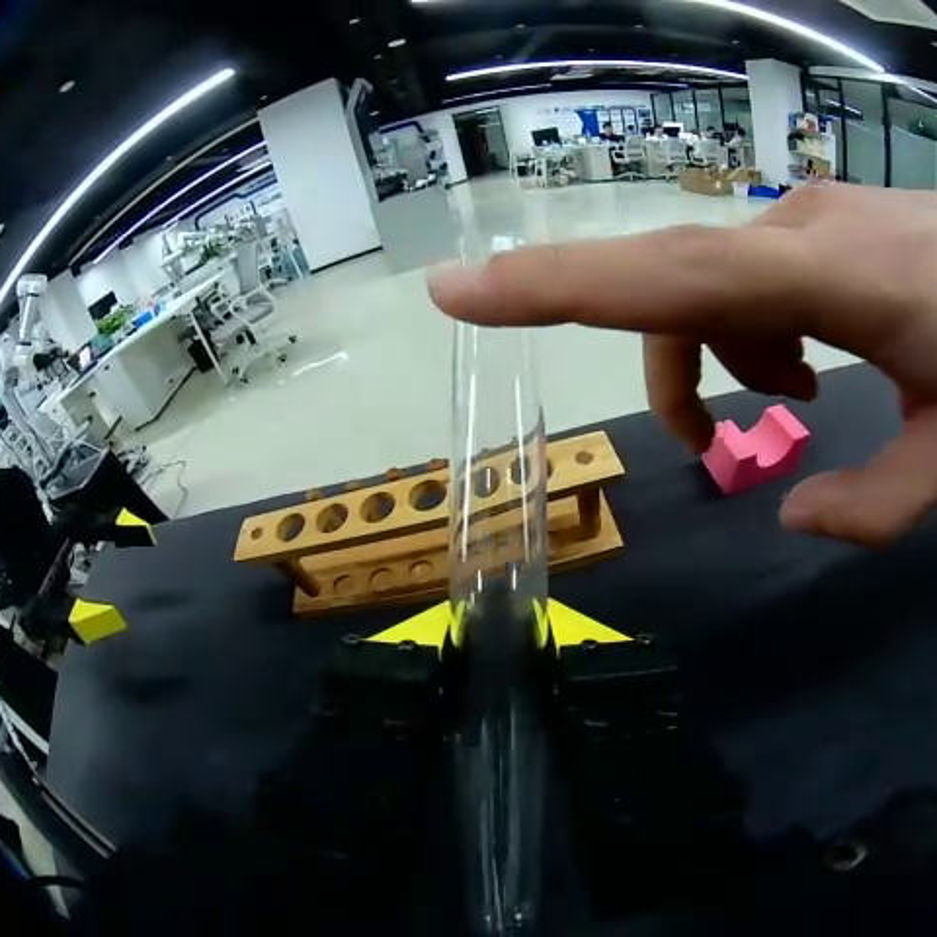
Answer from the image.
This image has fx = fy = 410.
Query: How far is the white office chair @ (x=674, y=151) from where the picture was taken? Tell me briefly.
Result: The depth is 469.7cm.
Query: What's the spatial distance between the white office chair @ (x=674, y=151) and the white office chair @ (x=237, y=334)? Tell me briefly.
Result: They're about 630.0cm apart.
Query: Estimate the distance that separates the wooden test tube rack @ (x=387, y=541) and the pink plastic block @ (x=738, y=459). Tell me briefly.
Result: About 25.6cm.
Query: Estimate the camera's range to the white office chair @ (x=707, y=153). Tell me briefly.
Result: I'd estimate 443.2cm.
